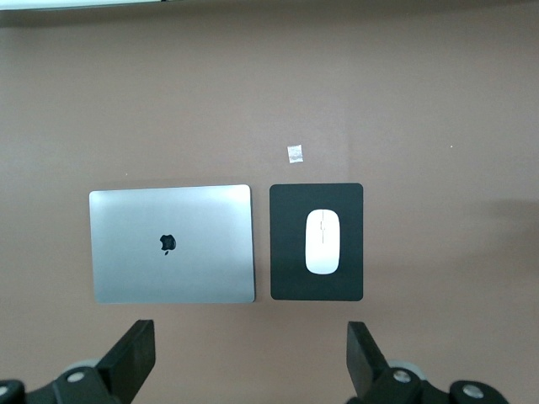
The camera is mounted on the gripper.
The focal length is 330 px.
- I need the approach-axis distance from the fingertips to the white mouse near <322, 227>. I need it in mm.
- About 410 millimeters, forward only.
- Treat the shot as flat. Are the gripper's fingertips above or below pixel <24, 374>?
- In the shot, the gripper's fingertips are above pixel <24, 374>.
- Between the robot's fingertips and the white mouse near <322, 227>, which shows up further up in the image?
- In the image, the white mouse near <322, 227> appears further up.
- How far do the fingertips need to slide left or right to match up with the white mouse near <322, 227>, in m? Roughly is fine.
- Maybe 0.10 meters to the right.
